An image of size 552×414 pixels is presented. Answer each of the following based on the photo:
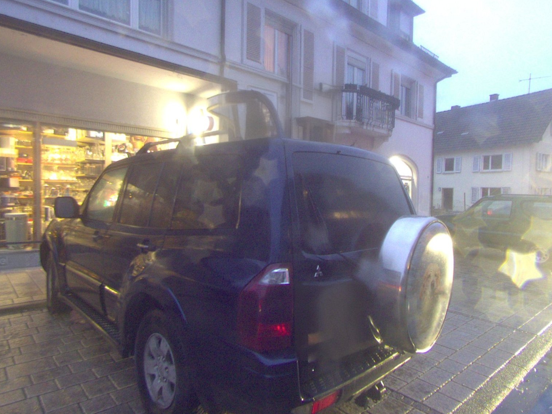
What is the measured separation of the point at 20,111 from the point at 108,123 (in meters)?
1.44

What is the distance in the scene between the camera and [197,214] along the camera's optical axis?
225 centimetres

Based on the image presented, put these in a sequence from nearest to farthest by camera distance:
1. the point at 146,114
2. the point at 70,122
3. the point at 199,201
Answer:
the point at 199,201, the point at 70,122, the point at 146,114

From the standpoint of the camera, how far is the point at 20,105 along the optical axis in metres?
6.11

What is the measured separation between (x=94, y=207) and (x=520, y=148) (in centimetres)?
3031

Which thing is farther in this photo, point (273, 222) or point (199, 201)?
point (273, 222)

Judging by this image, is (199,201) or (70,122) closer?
(199,201)

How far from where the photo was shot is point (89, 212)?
3718mm

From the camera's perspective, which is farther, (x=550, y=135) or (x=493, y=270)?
(x=550, y=135)

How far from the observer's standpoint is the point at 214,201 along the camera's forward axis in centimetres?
210

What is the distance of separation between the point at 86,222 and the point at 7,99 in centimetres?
390

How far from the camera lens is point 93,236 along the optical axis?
3602 millimetres

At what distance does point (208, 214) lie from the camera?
2.05m

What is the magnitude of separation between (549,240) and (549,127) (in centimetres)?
2354

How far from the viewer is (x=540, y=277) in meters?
7.30

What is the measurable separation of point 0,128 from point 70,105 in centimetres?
118

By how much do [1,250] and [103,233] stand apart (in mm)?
3743

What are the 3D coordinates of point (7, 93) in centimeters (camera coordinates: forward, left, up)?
(598, 450, 182)

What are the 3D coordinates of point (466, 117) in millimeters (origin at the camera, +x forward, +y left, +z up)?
(32801, -17320, 7911)

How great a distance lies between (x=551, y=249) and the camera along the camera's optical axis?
856 cm

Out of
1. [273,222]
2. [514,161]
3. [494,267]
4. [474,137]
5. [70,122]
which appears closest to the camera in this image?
[273,222]

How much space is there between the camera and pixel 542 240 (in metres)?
8.59

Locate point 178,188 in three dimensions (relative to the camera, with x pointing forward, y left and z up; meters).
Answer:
(2.47, 0.67, 0.13)
